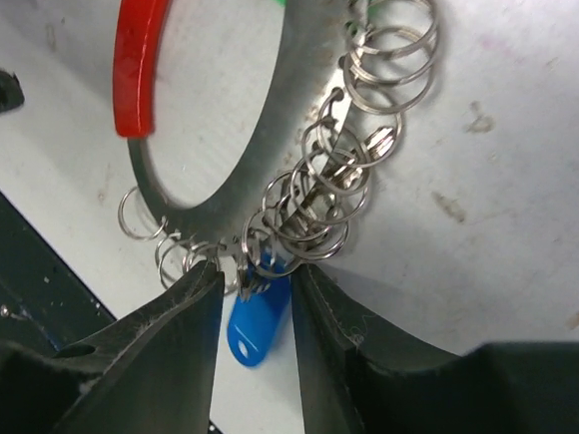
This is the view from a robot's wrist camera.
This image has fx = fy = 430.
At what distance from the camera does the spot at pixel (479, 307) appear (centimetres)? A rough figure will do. Roughly 13 centimetres
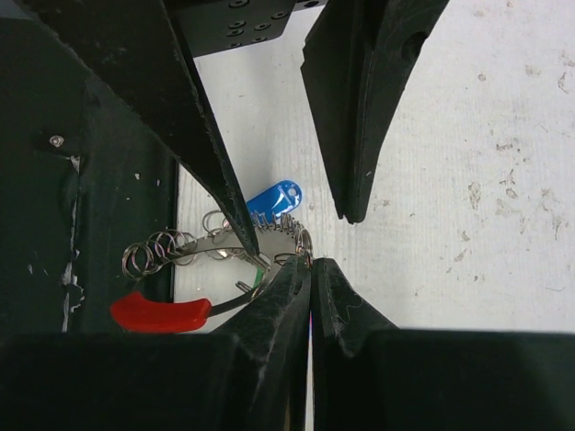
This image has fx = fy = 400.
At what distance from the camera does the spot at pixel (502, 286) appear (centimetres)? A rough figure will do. Roughly 30 centimetres
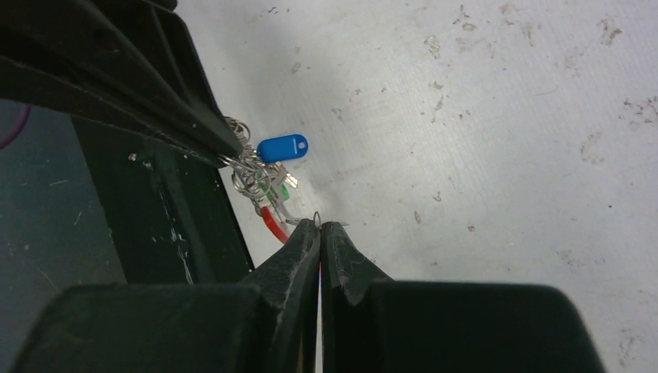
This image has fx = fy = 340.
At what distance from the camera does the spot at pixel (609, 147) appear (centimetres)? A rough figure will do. Roughly 26 centimetres
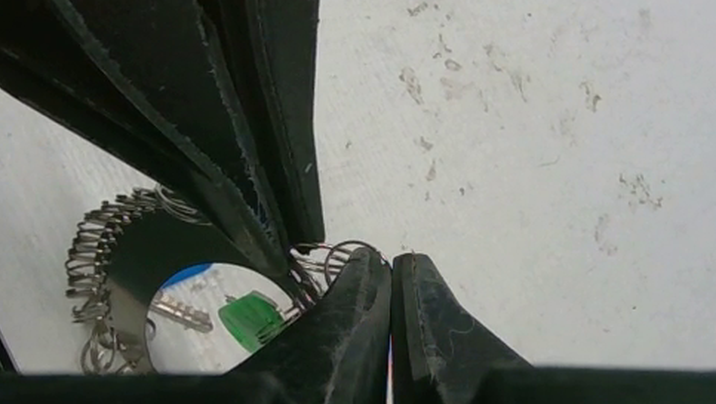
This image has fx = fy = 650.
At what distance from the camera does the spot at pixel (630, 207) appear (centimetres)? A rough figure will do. Roughly 40 centimetres
